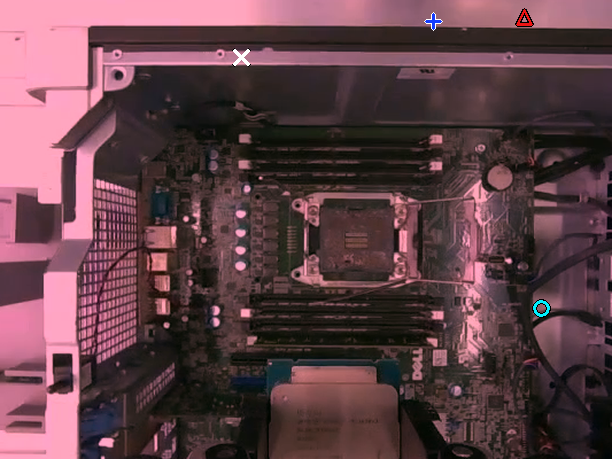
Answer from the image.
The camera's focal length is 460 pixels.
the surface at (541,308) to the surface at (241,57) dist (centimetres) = 31
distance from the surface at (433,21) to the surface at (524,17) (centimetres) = 8
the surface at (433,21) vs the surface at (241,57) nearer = surface at (241,57)
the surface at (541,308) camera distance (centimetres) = 38
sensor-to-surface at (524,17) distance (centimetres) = 39
